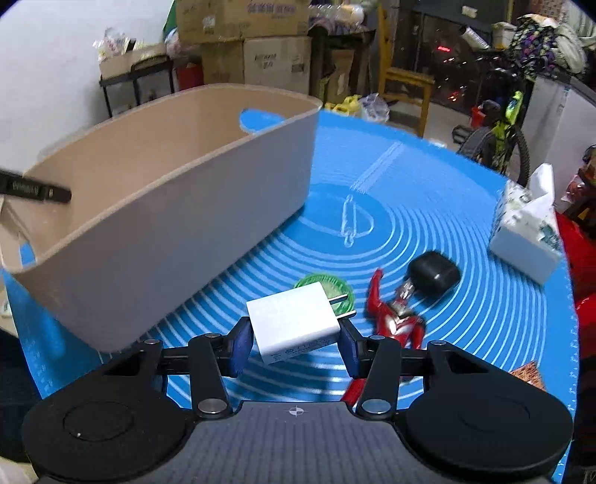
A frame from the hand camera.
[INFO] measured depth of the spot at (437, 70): 211.8 centimetres
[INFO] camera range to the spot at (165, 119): 29.1 centimetres
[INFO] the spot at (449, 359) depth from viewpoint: 8.0 centimetres
